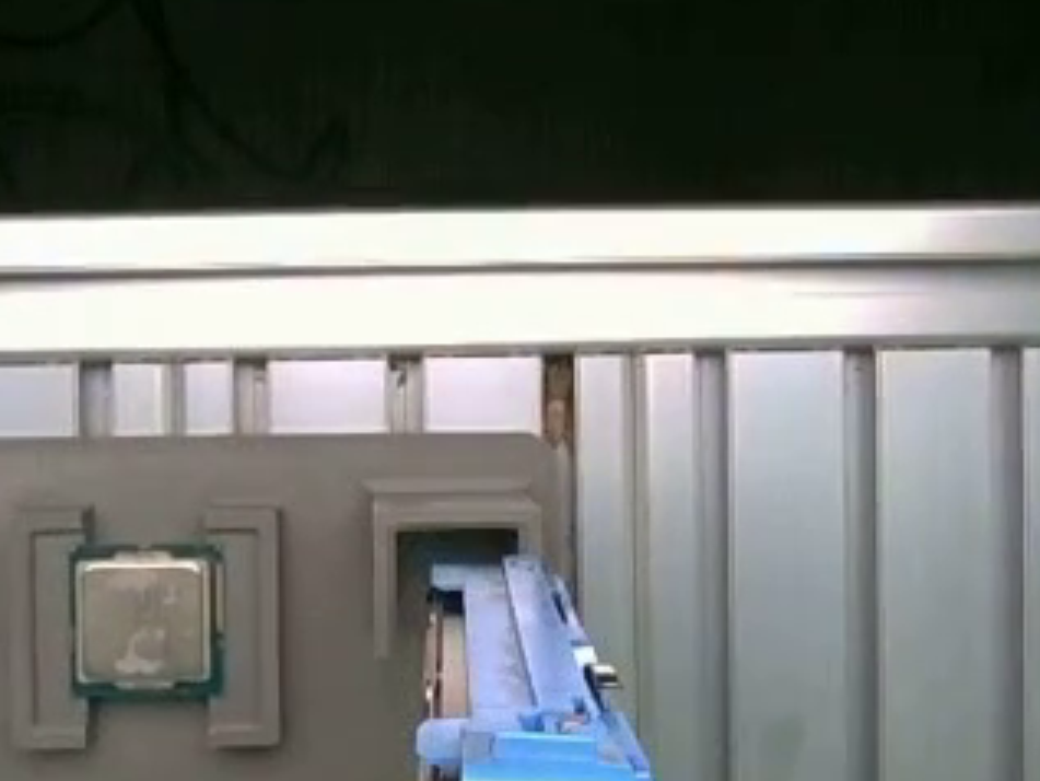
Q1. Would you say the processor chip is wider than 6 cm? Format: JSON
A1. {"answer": false}

